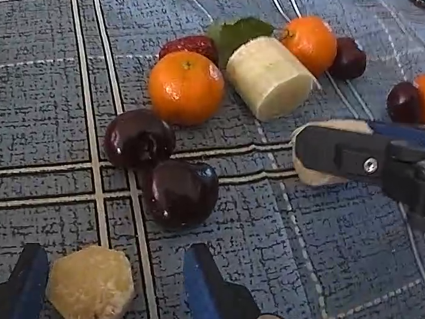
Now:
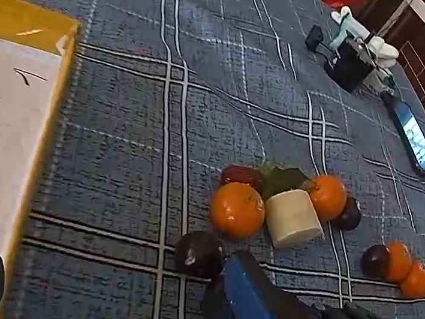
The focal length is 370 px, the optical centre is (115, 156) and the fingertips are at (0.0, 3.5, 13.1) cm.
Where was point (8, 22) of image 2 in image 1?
out of view
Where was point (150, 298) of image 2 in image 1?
[91, 235]
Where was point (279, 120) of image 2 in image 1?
out of view
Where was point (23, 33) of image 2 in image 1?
out of view
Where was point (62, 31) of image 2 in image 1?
out of view
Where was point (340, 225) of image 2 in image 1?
[344, 74]
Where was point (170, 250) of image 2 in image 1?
[108, 165]
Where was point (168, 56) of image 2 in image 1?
out of view
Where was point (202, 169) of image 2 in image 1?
[134, 62]
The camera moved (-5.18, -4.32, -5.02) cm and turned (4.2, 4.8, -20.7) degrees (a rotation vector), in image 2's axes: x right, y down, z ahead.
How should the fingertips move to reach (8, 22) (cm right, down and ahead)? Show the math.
Match in image 1: out of view, so can't triangulate
Depth by eye ≈ 24.2 cm
Right of the camera ≈ -7.6 cm
Down from the camera ≈ -9.5 cm
From the fingertips = (right, down, depth) - fingertips = (-7.6, -9.5, 24.2) - (0.0, 3.5, 13.1) = (-7.6, -13.0, 11.1) cm
If I closed now, would that point be between the fingertips? no
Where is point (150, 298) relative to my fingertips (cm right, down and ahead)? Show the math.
Match in image 1: (91, 235)
Lens distortion: small
Corrected for the turn = (91, 235) rotated by (-4.2, -4.8, 20.7) degrees = (27, 245)
Parallax in x = 27 - 150 = -123 px
Pixels from centre = 27 - 115 = -88 px
Depth = (focal length · move right - pixels from centre · move ahead) / parallax = (370 · (-5.18) - (-88) · (-5.02)) / (-123) = (-1916.6 - 441.76) / (-123) = -2358.36 / (-123) = 19.2 cm
Right of the camera ≈ 1.9 cm
Down from the camera ≈ 7.8 cm
From the fingertips = (right, down, depth) - fingertips = (1.9, 7.8, 19.2) - (0.0, 3.5, 13.1) = (1.9, 4.3, 6.1) cm
If I closed now, would that point be between the fingertips? no
